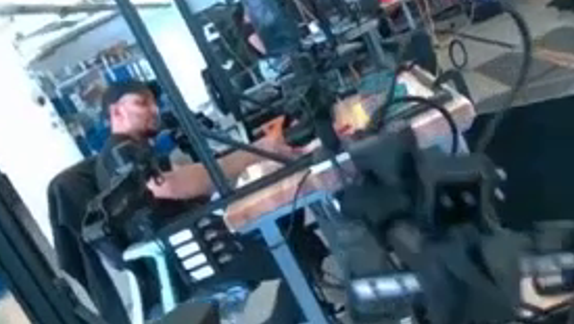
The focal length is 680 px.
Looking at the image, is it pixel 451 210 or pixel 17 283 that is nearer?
pixel 451 210

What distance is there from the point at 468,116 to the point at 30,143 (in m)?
3.510

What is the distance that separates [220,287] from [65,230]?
48.7 centimetres

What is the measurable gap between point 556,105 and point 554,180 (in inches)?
11.79

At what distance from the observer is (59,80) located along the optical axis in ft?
15.132

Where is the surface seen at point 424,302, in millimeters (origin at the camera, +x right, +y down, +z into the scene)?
(101, 102, 481)

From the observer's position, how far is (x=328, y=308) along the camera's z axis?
206.6cm

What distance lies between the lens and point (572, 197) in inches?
98.14

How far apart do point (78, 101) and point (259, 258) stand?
2979 mm

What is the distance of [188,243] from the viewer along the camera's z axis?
6.712 feet

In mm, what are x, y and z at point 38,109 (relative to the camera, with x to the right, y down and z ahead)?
(-1624, -335, 4610)

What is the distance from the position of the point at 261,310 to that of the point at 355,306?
1656 millimetres

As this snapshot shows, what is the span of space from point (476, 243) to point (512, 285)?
0.126ft

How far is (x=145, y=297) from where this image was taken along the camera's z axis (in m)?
2.054

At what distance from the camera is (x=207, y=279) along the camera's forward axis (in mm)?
2068

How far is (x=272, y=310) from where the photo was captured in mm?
2096

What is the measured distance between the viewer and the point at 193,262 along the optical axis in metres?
2.059

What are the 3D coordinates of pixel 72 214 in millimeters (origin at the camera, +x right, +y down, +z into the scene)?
(-633, 159, 2051)

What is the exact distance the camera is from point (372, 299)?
1.588 feet
